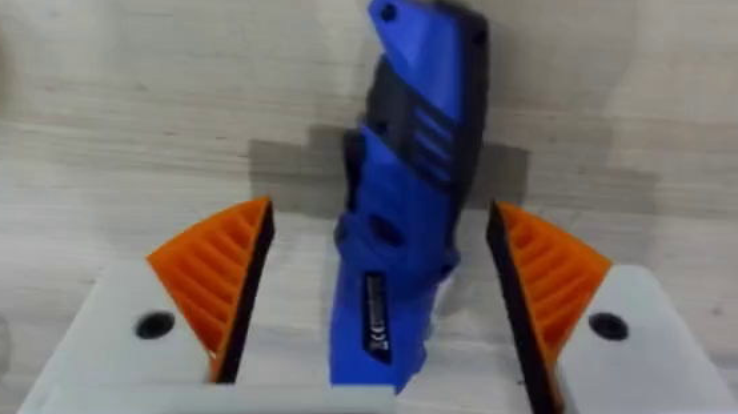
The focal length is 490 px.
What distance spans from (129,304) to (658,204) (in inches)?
8.88

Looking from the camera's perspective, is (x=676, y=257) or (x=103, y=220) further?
(x=103, y=220)

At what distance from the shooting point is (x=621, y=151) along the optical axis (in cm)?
22.0

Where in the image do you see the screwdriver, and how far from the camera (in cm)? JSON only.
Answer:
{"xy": [425, 88], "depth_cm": 18.2}

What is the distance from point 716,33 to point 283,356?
0.274m

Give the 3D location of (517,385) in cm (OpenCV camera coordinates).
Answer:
(8.9, 10.7, 29.3)

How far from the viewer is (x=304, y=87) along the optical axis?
222 mm

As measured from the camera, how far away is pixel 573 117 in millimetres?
215

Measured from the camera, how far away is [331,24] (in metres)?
0.208

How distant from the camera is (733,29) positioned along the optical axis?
192mm

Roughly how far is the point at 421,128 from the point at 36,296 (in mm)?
265

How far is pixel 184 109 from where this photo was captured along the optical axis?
0.233 metres

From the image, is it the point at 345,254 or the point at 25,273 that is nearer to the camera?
the point at 345,254

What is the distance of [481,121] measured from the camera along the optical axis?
0.194m

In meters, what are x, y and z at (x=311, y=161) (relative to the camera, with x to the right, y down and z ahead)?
(-0.028, -0.022, 0.239)

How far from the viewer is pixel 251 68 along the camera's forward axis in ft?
0.723

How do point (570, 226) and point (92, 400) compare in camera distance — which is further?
point (570, 226)

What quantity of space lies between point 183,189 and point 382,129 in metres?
0.120
